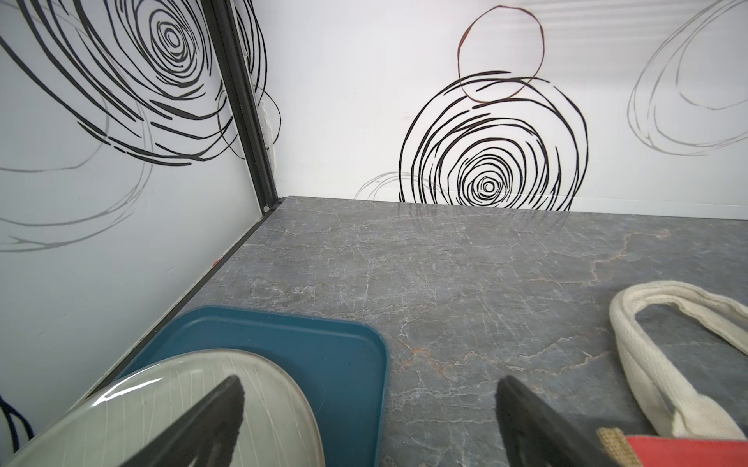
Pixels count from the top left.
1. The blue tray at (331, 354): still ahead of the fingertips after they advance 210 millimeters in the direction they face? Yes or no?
no
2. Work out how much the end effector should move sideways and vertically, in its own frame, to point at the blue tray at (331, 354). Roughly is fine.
left 4 centimeters, then down 11 centimeters
